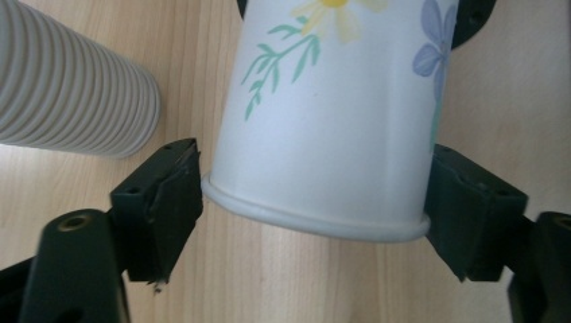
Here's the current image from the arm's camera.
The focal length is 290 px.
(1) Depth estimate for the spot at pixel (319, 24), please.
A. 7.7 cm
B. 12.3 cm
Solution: A
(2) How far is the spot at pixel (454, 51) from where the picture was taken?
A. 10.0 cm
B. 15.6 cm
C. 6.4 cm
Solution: B
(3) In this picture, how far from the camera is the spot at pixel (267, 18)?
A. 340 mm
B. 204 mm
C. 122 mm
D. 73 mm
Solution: D
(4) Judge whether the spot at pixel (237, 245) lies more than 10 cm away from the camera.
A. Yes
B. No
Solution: A
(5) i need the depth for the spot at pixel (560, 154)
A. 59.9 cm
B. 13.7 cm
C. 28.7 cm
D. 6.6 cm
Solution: B
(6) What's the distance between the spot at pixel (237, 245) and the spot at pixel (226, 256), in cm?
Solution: 1.0 cm.
